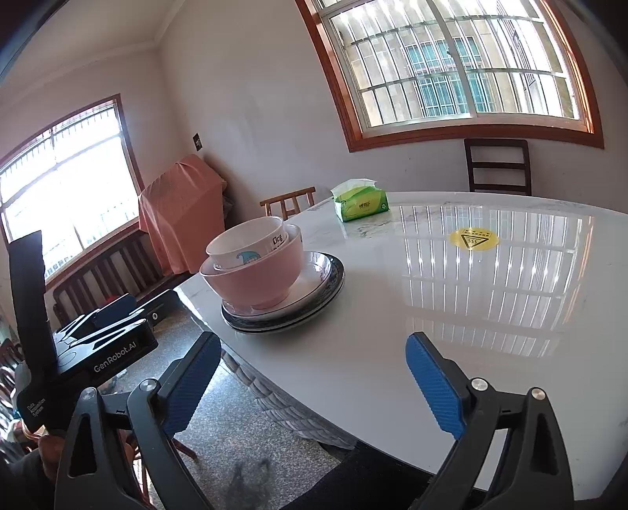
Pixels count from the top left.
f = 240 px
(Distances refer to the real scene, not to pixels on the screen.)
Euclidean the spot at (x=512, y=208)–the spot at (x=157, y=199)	2.55 m.
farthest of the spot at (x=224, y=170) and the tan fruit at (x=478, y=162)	Not found.
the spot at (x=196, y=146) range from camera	2.34 m.
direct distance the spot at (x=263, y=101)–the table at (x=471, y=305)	1.91 m.
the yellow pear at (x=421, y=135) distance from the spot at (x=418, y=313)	No yellow pear in this image.
